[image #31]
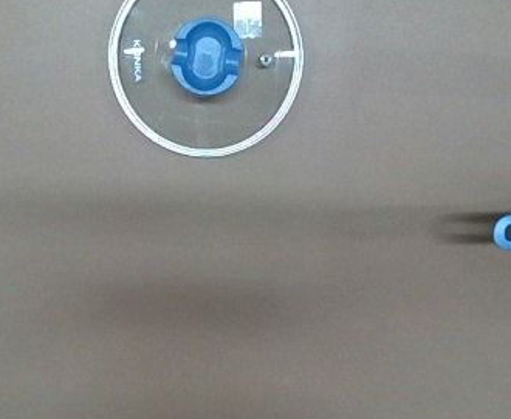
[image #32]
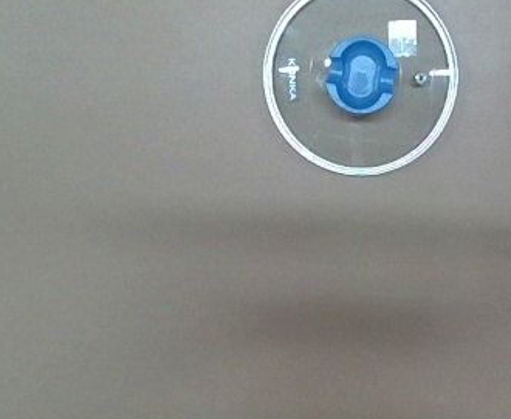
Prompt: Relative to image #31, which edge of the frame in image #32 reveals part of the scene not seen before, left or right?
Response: left

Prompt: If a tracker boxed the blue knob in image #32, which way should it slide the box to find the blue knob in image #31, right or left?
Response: left

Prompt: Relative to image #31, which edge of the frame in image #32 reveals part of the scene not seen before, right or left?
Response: left

